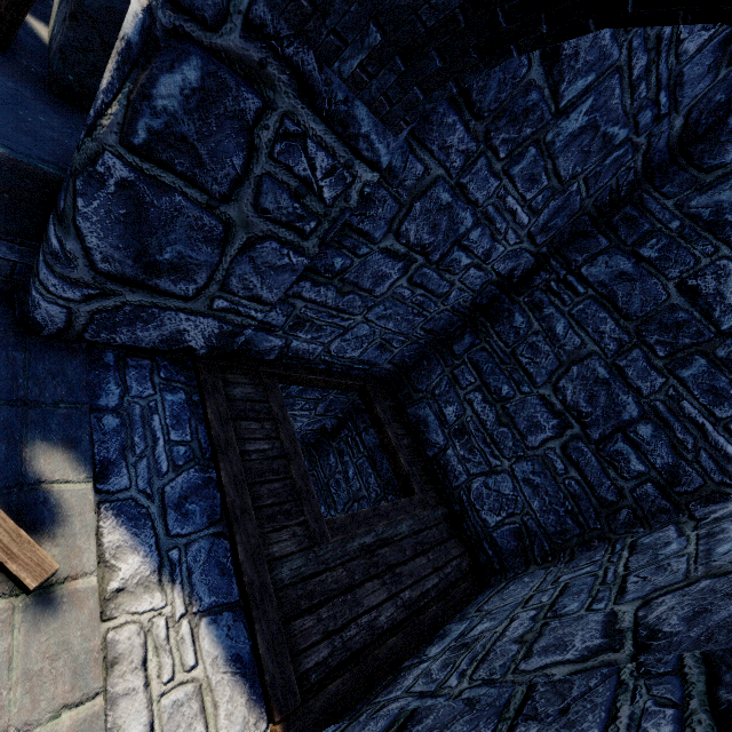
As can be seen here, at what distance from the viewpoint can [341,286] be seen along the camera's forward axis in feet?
11.5

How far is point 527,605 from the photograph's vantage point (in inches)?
113

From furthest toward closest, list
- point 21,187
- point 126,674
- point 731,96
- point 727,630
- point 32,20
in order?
point 731,96
point 32,20
point 21,187
point 126,674
point 727,630

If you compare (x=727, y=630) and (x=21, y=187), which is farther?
(x=21, y=187)

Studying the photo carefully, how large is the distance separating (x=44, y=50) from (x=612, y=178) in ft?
16.6

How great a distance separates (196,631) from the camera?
7.14 feet

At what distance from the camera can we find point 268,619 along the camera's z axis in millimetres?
2420

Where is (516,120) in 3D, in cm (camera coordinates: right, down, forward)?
(113, -184, 274)

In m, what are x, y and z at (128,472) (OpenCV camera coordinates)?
(-1.58, 0.71, 2.44)

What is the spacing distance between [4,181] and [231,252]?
1.20 m

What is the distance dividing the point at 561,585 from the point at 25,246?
458 cm

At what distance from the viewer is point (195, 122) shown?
72.3 inches

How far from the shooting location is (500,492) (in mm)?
4473

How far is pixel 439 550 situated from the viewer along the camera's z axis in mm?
4145

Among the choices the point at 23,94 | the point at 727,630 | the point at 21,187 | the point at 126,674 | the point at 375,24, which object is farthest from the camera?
the point at 23,94

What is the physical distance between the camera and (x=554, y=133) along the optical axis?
2979 millimetres

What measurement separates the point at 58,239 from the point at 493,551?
5.02m

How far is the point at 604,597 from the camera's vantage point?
7.50 feet

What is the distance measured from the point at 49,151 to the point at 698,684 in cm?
373

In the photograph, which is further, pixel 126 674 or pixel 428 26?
pixel 126 674

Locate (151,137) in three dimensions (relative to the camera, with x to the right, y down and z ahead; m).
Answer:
(-1.06, -1.13, 1.82)

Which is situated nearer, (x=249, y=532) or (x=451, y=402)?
(x=249, y=532)

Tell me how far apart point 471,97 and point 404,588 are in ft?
13.3
